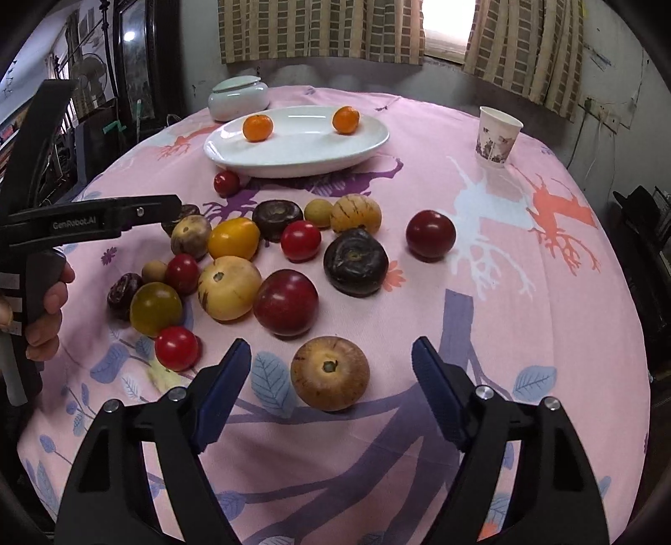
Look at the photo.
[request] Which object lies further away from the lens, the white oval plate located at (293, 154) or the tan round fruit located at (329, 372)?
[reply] The white oval plate.
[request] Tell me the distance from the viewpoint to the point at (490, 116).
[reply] About 26.3 cm.
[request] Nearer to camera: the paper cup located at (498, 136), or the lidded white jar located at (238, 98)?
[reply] Going with the paper cup.
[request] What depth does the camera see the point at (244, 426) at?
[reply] 12.3 cm or so.
